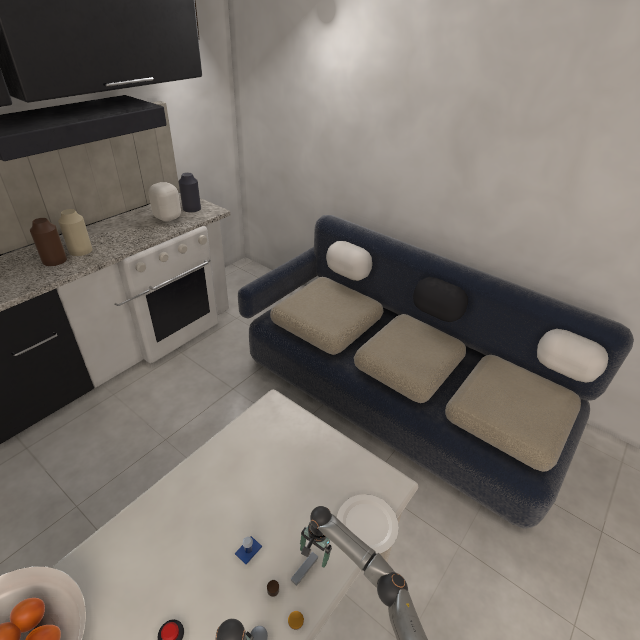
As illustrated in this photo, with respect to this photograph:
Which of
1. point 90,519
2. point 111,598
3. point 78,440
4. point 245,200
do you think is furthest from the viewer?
point 245,200

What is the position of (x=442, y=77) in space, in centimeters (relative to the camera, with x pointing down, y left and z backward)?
(-147.4, -74.4, -272.5)

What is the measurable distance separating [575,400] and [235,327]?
2.583m

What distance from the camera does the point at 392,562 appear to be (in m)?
2.381

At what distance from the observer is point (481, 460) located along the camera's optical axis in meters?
2.459

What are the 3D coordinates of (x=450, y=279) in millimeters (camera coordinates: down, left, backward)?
(-263, -849, -2917)

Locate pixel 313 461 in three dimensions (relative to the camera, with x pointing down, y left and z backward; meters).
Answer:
(0.614, 0.028, -1.946)

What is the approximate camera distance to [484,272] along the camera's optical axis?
2896mm

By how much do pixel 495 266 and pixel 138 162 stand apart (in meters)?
2.676

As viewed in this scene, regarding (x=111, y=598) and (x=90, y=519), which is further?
(x=90, y=519)

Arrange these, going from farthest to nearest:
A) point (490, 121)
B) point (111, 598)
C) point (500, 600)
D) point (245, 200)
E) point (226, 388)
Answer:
point (245, 200), point (226, 388), point (490, 121), point (500, 600), point (111, 598)

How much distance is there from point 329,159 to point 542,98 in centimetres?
157.3

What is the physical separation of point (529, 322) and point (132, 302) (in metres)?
2.598

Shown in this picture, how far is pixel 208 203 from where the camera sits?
3.573 meters

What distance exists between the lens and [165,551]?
63.87 inches

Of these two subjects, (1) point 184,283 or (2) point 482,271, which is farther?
(1) point 184,283

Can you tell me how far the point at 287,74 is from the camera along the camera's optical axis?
11.190ft

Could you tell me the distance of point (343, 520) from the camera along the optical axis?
173.2 cm

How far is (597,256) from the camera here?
264.7cm

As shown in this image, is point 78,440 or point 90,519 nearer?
point 90,519

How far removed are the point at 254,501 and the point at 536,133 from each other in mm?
2447

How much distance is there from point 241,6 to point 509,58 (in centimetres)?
209.6

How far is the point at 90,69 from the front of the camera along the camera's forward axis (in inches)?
98.52
